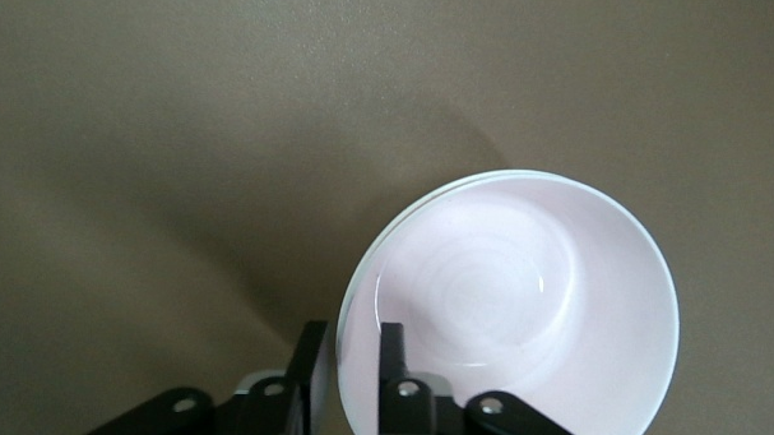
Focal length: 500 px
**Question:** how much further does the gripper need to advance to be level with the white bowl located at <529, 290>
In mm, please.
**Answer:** 35 mm

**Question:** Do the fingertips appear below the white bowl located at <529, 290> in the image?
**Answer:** yes

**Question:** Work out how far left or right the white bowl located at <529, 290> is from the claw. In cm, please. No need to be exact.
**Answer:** 7 cm to the right

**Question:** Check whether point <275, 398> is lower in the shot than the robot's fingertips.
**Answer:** yes

